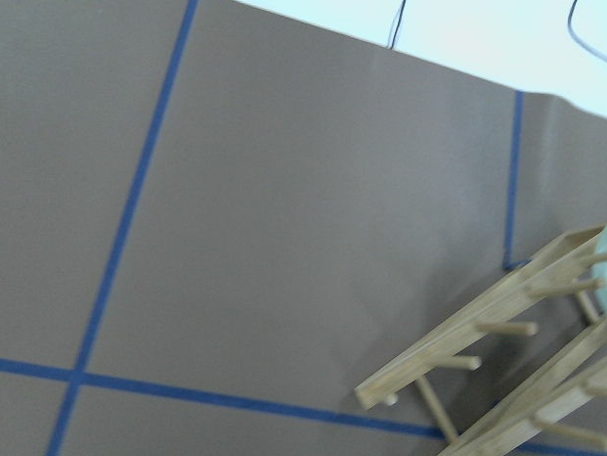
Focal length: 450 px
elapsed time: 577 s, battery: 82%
Q: How distant is the rack at (482, 329) from the surface at (210, 104)?
A: Roughly 348 mm
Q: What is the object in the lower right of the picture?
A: A wooden rack with pegs
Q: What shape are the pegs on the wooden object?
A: The pegs are short, round rods.
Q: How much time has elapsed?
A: The elapsed time is 577 s.
Q: From the camera's point of view, is the surface at (13, 250) or the surface at (193, 85) farther away?
A: The surface at (193, 85)
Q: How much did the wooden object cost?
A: Can't tell from the photo
